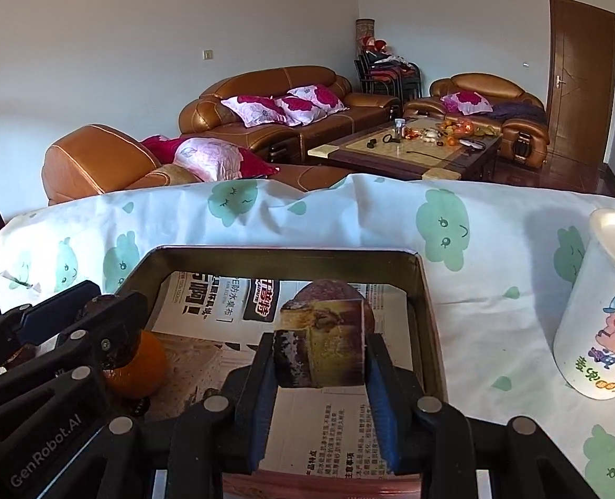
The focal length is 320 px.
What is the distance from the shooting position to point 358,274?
0.225 m

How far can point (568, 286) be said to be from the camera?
7.55 inches

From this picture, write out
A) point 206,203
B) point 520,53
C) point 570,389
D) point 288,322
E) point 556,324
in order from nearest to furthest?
point 288,322 → point 570,389 → point 556,324 → point 206,203 → point 520,53

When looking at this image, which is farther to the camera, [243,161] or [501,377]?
[243,161]

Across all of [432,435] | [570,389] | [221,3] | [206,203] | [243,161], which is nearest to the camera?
[432,435]

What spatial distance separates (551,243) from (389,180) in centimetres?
14.9

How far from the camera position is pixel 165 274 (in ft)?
0.813

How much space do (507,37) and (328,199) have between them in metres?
4.275

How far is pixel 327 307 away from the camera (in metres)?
0.114

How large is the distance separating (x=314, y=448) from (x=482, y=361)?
11.9cm

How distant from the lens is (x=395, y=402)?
0.075 m

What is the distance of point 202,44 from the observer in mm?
2288

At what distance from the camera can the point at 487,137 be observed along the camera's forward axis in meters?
1.820

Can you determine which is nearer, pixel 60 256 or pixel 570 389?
pixel 570 389

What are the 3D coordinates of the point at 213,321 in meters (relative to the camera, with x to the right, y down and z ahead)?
(-0.069, 0.053, 0.226)

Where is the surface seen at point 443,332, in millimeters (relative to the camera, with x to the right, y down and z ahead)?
(93, 57, 201)

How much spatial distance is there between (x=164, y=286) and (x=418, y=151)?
157.2cm

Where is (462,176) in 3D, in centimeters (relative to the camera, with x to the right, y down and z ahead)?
(70.5, -33.9, 132.2)

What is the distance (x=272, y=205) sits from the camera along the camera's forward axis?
258 mm

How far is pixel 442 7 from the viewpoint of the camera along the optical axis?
2.951 metres

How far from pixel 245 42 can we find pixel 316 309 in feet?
10.712

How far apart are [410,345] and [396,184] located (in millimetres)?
130
